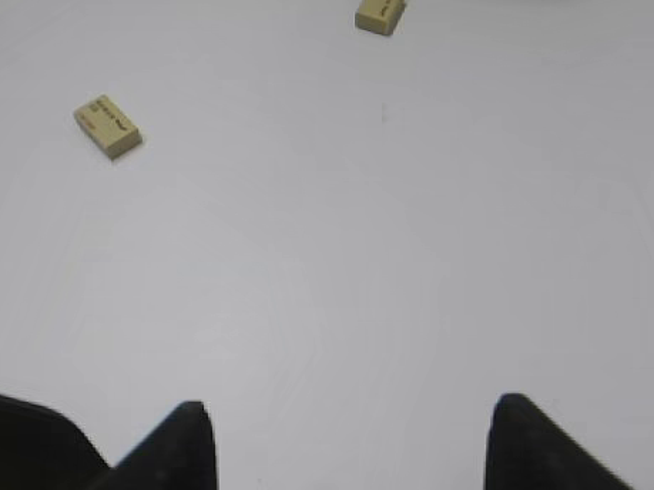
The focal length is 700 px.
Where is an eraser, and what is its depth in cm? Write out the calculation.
Location: (100, 117)
Endpoints: (88, 104), (128, 149)
Size in pixels = sqrt((128 - 88)^2 + (149 - 104)^2) = 60 px
Real size ≈ 3.4 cm
Depth = focal length * real size / size in pixels = 700 * 3.4 / 60 = 39.7 cm
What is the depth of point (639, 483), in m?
0.317
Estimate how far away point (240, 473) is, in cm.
31.3
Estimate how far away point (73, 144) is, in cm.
38.5
